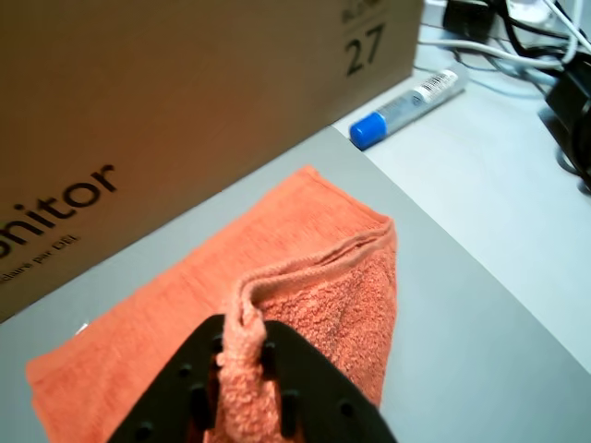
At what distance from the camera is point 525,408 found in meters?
0.176

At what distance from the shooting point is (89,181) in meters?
0.185

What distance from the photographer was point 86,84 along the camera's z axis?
15.6cm

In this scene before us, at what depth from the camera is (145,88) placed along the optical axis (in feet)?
0.562

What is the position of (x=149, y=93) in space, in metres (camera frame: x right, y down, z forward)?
(-0.049, -0.037, 0.174)

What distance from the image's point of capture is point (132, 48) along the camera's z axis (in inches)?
6.18

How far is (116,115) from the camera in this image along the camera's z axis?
0.565ft

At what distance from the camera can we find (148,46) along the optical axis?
160 millimetres

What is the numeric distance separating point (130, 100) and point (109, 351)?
8.1cm

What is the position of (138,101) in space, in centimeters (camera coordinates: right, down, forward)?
(-5.2, -3.4, 17.4)

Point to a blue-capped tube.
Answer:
[407,110]

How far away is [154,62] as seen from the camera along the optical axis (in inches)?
6.54
